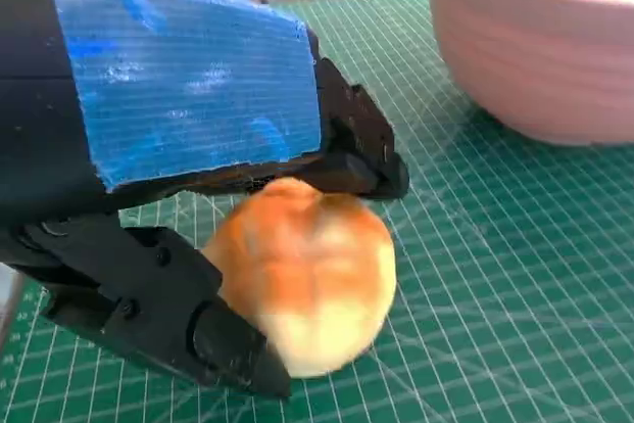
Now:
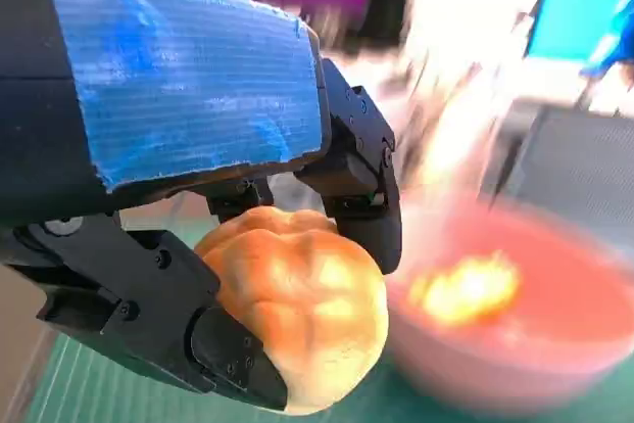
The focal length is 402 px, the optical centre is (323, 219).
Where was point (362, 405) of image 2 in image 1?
[439, 153]
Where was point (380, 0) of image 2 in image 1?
out of view
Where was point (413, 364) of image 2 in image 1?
[513, 72]
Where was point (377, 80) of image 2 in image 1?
out of view
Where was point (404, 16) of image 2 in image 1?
out of view
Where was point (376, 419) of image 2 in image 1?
[456, 165]
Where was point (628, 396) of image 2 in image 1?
out of view
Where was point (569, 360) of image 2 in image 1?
out of view
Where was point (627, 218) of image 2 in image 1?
out of view
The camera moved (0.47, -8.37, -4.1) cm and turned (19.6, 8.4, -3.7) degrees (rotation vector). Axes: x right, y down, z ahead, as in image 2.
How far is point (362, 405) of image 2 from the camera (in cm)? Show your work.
In image 1: (439, 153)
Lens distortion: small
Without the rotation = (439, 153) rotated by (-19.6, -8.4, 3.7) degrees = (377, 298)
Parallax in y = 298 - 405 = -107 px
Pixels from centre = 298 - 219 = 79 px
Depth = (focal length * move down - pixels from centre * move ahead) / parallax = (402 * (-8.37) - 79 * (-4.1)) / (-107) = (-3364.74 - (-323.9)) / (-107) = -3040.84 / (-107) = 28.4 cm
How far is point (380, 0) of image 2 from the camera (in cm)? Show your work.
In image 1: out of view, so can't triangulate
Depth: about 136.2 cm
